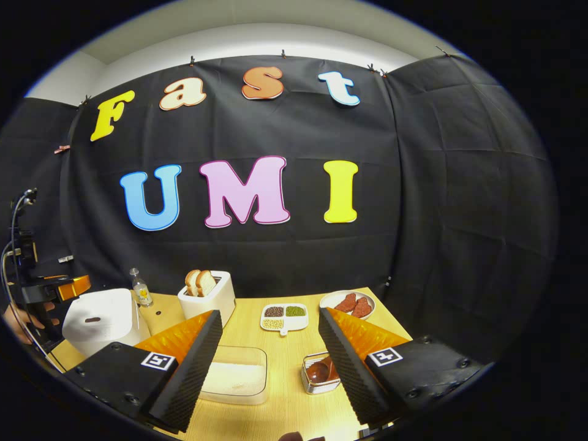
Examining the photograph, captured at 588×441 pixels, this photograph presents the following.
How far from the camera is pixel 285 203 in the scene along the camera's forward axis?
0.814 metres

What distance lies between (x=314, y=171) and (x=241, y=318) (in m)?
0.721

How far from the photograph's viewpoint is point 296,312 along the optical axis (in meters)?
0.610

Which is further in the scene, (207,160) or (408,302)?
(408,302)

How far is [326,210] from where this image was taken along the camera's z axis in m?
0.851

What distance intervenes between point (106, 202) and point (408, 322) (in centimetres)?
165.7

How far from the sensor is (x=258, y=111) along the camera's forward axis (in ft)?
2.433

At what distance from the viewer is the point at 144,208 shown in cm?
68.9

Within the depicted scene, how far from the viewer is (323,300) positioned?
2.140ft

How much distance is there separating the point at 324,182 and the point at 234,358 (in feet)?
2.642

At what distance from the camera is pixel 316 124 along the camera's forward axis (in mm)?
800

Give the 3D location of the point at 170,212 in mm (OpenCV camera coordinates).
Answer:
(-530, -41, 727)

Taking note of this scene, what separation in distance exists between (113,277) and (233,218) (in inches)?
29.68

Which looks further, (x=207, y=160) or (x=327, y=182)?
(x=327, y=182)

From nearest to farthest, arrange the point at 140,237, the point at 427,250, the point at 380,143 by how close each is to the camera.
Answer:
the point at 140,237, the point at 427,250, the point at 380,143

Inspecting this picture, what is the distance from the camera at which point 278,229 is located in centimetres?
82.3

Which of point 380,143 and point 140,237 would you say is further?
point 380,143

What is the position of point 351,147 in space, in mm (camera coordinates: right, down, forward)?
(280, -385, 844)

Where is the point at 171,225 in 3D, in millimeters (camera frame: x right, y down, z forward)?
(-529, 20, 735)

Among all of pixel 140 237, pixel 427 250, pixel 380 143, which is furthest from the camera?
pixel 380 143

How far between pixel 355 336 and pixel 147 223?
92.3 cm

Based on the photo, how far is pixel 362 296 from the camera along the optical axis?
65.7cm

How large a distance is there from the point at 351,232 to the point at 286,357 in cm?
65.7
